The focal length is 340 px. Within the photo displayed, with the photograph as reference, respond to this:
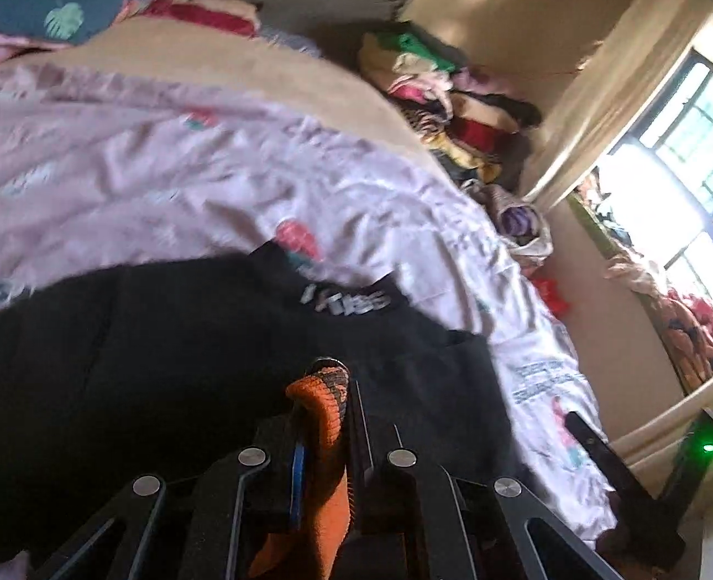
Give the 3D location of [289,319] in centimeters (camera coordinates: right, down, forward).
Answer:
(-4.9, 2.1, 24.5)

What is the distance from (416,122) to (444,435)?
144.1 cm

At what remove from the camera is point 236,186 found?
0.334m

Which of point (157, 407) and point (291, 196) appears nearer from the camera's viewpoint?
point (157, 407)

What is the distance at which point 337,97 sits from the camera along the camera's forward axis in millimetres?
911

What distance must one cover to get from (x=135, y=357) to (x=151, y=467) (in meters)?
0.063

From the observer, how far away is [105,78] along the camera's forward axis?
300mm

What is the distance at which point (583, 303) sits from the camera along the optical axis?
4.809 ft

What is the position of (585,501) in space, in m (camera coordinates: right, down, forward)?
(0.334, 0.286, 0.330)

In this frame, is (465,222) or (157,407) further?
(465,222)

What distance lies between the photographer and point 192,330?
194mm

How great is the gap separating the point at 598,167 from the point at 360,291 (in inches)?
87.27

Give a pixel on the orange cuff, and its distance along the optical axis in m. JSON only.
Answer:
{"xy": [320, 456], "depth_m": 0.088}

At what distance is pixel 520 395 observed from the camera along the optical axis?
1.266 ft

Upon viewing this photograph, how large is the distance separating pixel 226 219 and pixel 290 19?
1.662m

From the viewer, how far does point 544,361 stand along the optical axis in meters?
0.470

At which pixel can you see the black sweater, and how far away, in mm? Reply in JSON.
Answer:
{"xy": [132, 390], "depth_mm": 145}

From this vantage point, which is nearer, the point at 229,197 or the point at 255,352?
the point at 255,352

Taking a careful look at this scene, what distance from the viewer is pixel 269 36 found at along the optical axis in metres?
1.215
